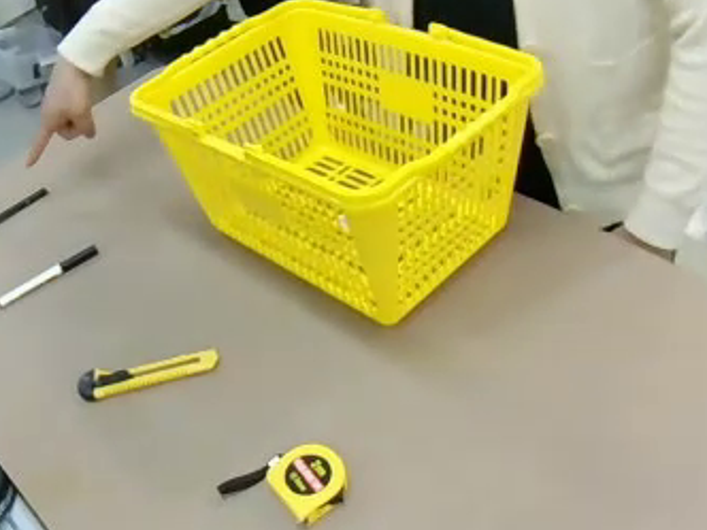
The Euclidean distance from the surface at (469, 233) to the surface at (593, 230) measures 14.6 centimeters.
Measured in 3D, the distance from the surface at (380, 141) to the surface at (280, 22) is 18.0 centimeters.
Between the surface at (280, 22) and the surface at (284, 388), the one that lies farther from the camera is the surface at (280, 22).
In camera coordinates, the surface at (380, 141) has a depth of 89.4 centimeters.
A straight line from the surface at (284, 388) to the surface at (69, 384) would be 23.0 centimeters long.
